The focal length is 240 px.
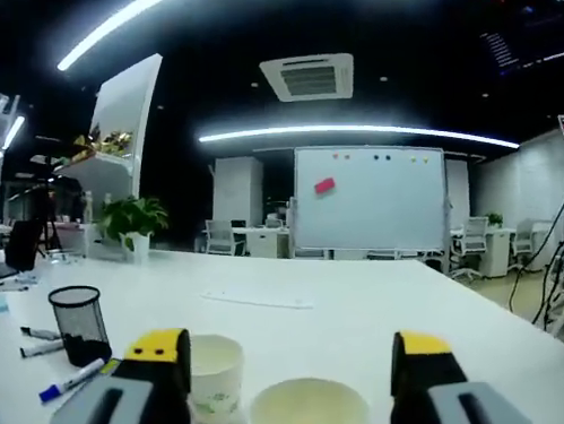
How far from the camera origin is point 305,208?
4.445 ft

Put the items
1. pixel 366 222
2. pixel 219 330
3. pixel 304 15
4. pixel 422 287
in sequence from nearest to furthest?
1. pixel 219 330
2. pixel 422 287
3. pixel 366 222
4. pixel 304 15

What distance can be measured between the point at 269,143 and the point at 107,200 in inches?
182.57

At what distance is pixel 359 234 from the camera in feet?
4.134

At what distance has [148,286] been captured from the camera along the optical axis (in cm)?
59.9

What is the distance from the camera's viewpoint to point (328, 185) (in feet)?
4.336

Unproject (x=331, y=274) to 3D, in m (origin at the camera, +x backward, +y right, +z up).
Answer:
(-0.816, 0.177, -0.221)

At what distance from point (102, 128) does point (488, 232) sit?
4.888 m

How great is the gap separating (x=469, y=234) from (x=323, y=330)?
11.346 feet

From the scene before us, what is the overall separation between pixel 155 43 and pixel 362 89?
8.614ft

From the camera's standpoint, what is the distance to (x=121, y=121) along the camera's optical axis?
1.269m

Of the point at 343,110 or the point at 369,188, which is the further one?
the point at 343,110

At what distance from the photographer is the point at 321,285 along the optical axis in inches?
26.96

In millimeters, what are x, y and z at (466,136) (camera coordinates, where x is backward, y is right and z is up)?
(-3489, 3606, 1545)

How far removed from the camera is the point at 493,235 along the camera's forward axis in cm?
259.6

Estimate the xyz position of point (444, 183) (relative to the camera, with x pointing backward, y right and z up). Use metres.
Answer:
(-1.126, 0.926, 0.170)

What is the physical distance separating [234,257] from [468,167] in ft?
22.410

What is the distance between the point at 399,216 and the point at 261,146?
4832mm

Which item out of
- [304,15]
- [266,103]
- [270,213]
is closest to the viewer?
[304,15]

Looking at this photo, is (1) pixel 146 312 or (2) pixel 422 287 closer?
(1) pixel 146 312

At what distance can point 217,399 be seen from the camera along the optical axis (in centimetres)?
14.8

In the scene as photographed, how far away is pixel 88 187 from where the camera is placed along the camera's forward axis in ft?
4.365
